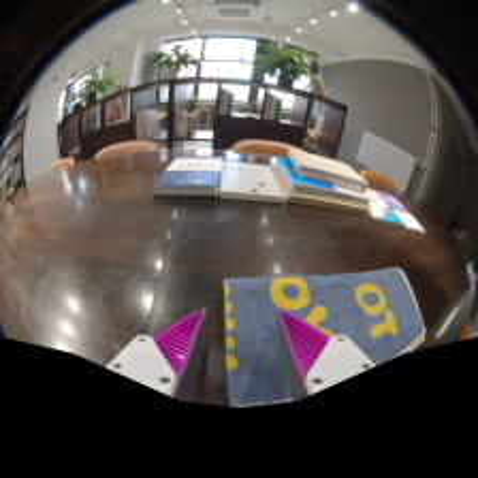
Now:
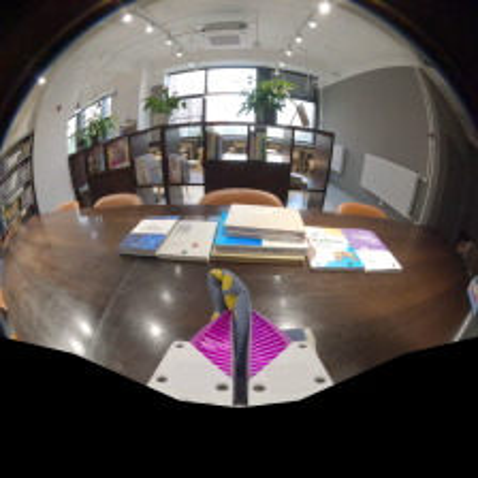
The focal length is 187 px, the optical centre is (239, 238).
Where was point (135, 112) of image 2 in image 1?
[127, 78]
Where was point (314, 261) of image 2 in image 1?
[373, 212]
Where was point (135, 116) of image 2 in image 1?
[126, 82]
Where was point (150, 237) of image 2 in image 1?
[200, 174]
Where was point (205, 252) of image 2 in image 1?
[279, 193]
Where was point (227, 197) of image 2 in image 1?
[261, 147]
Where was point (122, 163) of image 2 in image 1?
[121, 118]
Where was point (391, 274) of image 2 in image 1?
[419, 235]
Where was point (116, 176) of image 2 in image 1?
[112, 132]
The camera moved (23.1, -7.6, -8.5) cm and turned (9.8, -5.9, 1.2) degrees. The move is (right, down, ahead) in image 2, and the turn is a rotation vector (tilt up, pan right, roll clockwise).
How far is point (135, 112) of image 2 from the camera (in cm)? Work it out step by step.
Match in image 1: (127, 78)
Lens distortion: too large to triangulate
Estimated depth ≈ 399.8 cm
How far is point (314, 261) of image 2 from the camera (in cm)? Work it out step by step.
Match in image 1: (373, 212)
Lens distortion: too large to triangulate
Estimated depth ≈ 50.3 cm
